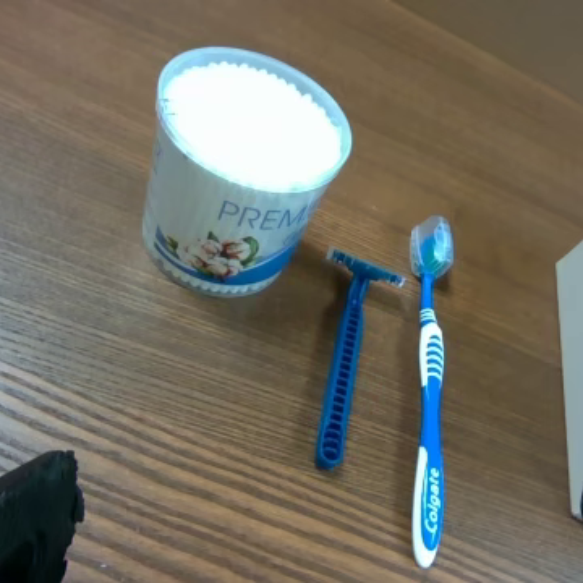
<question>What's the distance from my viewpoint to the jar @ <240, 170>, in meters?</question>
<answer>0.197 m</answer>
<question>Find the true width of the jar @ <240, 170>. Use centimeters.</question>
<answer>7.1 cm</answer>
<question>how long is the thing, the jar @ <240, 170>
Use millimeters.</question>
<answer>110 mm</answer>
